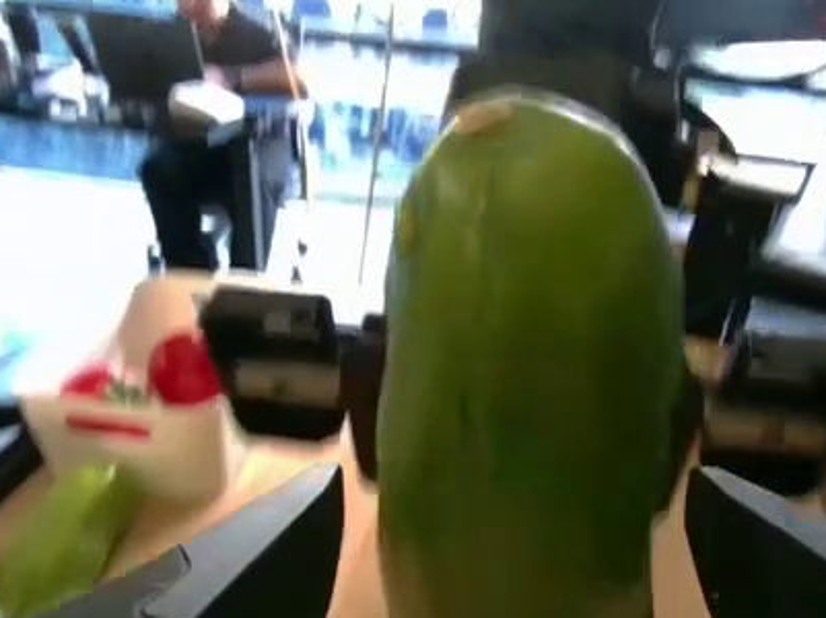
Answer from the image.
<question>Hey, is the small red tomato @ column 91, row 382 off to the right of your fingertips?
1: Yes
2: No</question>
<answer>2: No</answer>
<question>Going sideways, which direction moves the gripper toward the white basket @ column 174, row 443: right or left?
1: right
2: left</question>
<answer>2: left</answer>
